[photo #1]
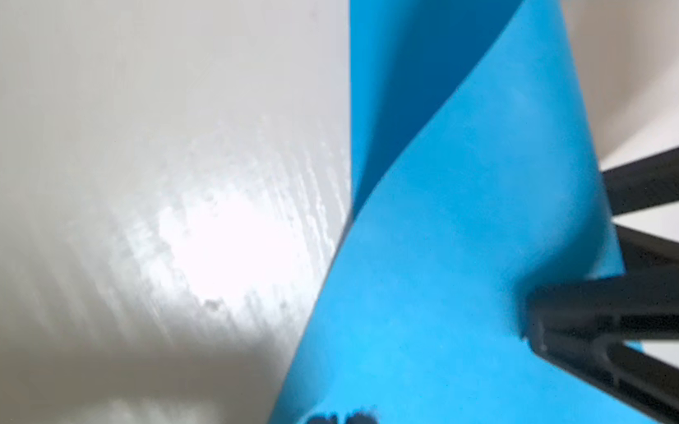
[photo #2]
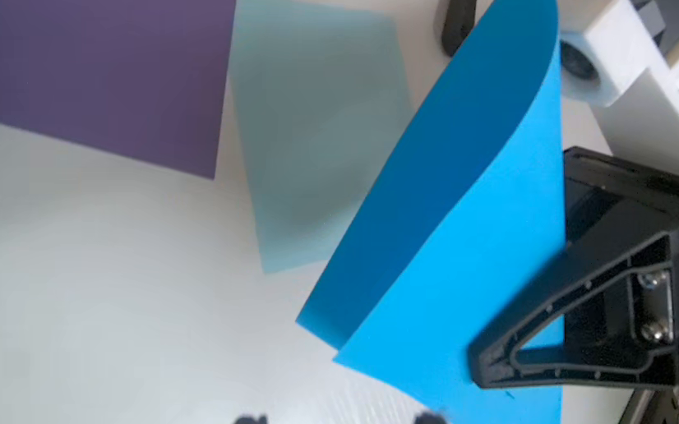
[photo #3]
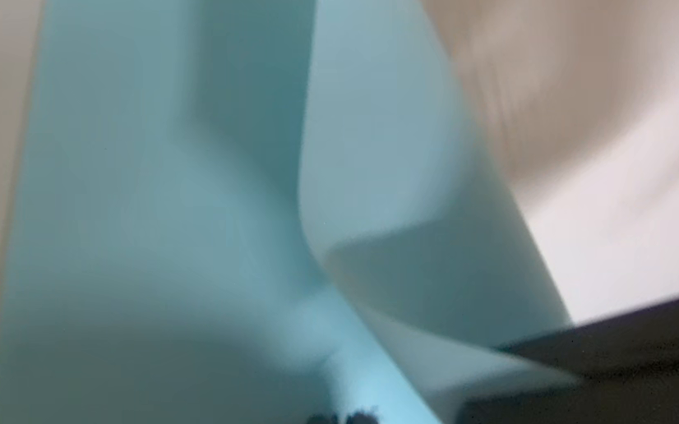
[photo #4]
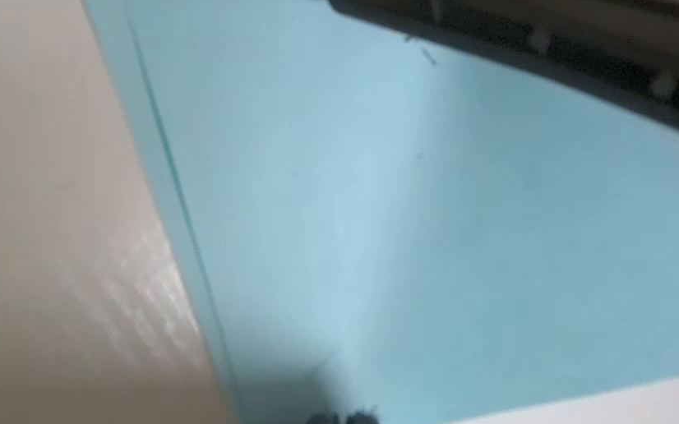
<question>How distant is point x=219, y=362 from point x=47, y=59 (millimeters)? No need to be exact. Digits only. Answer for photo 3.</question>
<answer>48</answer>
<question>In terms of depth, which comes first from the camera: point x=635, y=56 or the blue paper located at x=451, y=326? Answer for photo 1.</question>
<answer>blue paper located at x=451, y=326</answer>
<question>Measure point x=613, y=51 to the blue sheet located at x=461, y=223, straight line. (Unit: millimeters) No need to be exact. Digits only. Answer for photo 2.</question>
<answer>77</answer>
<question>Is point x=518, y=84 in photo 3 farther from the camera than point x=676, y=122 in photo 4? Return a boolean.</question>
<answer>true</answer>
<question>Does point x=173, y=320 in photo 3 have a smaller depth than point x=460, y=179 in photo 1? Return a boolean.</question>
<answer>true</answer>
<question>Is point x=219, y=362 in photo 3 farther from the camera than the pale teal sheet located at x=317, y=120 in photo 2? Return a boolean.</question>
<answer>false</answer>
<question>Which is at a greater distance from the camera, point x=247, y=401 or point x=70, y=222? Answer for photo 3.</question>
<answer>point x=247, y=401</answer>
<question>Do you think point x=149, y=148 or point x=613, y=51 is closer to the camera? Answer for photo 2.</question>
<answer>point x=613, y=51</answer>
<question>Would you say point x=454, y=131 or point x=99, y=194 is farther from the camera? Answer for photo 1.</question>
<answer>point x=454, y=131</answer>
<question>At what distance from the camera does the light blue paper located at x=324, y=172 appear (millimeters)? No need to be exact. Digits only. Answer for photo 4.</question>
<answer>91</answer>
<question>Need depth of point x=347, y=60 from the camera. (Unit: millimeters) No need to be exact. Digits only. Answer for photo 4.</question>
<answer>87</answer>
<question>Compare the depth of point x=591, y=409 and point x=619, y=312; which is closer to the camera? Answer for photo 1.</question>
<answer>point x=619, y=312</answer>
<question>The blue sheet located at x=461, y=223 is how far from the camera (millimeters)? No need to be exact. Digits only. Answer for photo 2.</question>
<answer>170</answer>
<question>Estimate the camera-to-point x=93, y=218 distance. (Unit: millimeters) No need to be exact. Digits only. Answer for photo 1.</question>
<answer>77</answer>
